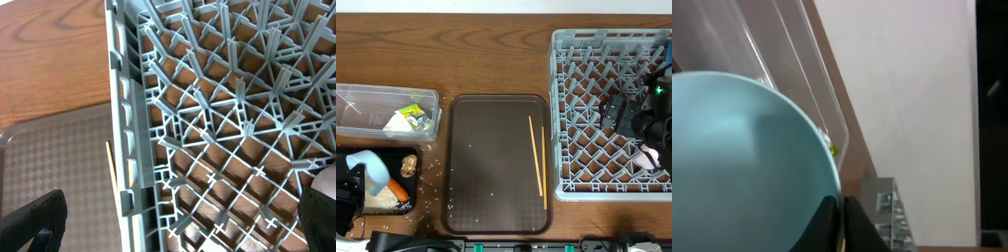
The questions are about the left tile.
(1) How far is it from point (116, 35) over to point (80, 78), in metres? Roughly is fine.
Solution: I'd say 0.16 m.
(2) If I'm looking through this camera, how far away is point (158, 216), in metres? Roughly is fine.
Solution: Somewhere near 0.33 m.
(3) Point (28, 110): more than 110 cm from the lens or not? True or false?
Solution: false
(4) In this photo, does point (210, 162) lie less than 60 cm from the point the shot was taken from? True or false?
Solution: true
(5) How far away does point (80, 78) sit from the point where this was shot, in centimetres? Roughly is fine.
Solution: Around 45 cm.
